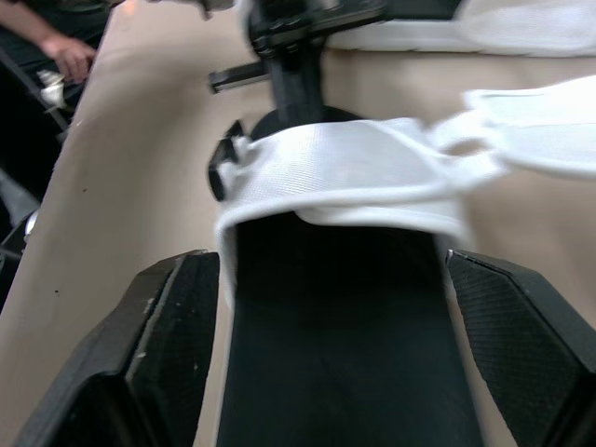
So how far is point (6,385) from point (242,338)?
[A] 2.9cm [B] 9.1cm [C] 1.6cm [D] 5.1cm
[B] 9.1cm
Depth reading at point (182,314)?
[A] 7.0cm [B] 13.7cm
[A] 7.0cm
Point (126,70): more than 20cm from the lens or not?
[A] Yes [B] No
[A] Yes
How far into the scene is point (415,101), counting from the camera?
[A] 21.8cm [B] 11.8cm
[A] 21.8cm
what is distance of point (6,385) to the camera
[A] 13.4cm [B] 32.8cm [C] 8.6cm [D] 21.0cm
[A] 13.4cm
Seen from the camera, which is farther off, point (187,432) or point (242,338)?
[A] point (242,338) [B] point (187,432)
[A] point (242,338)
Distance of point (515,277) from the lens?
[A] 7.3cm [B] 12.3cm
[A] 7.3cm
